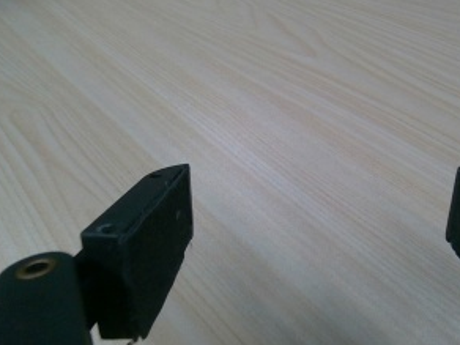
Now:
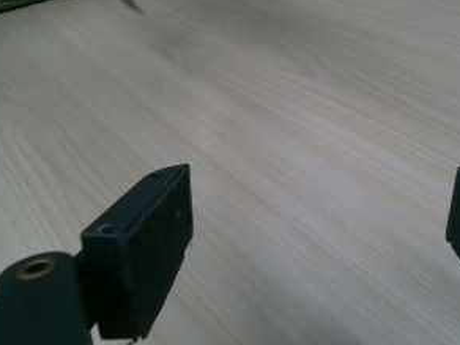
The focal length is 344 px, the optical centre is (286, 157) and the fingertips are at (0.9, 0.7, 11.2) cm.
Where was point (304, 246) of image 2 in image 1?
[306, 234]
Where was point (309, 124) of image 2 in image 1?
[311, 106]
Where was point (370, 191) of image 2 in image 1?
[375, 176]
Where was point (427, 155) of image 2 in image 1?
[434, 138]
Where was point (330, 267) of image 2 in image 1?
[332, 255]
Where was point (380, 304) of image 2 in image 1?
[385, 295]
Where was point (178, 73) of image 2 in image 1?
[173, 52]
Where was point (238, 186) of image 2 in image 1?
[236, 171]
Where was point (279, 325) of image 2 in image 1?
[279, 317]
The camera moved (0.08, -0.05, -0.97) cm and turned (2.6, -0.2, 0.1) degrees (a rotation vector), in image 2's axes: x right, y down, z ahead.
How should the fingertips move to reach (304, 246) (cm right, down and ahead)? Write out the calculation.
Match in image 1: (306, 234)
Lens distortion: small
With the camera's turn undone = (306, 234) rotated by (-2.6, 0.2, -0.1) degrees = (308, 251)
Disparity in y = 251 − 246 = 5 px, too small to triangulate
Depth by eye ≈ 16.0 cm
Right of the camera = (x − centre x) × depth ÷ focal length = (304 − 286) × 16.0 ÷ 344 = 0.8 cm
Down from the camera = (y − centre y) × depth ÷ focal length = (246 − 157) × 16.0 ÷ 344 = 4.1 cm
Offset = (right, down, depth) − fingertips = (0.8, 4.1, 16.0) − (0.9, 0.7, 11.2) = (-0.1, 3.4, 4.8) cm
If I closed now, would that point be between the fingertips? no
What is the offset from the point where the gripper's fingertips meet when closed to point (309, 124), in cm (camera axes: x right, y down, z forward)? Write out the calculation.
Match in image 1: (311, 106)
Lens distortion: small
With the camera's turn undone = (311, 106) rotated by (-2.6, 0.2, -0.1) degrees = (312, 122)
Disparity in x = 312 − 309 = 3 px, too small to triangulate
Depth by eye ≈ 21.7 cm
Right of the camera = (x − centre x) × depth ÷ focal length = (309 − 286) × 21.7 ÷ 344 = 1.5 cm
Down from the camera = (y − centre y) × depth ÷ focal length = (124 − 157) × 21.7 ÷ 344 = -2.1 cm
Offset = (right, down, depth) − fingertips = (1.5, -2.1, 21.7) − (0.9, 0.7, 11.2) = (0.6, -2.8, 10.5) cm
If I closed now, would that point be between the fingertips? no
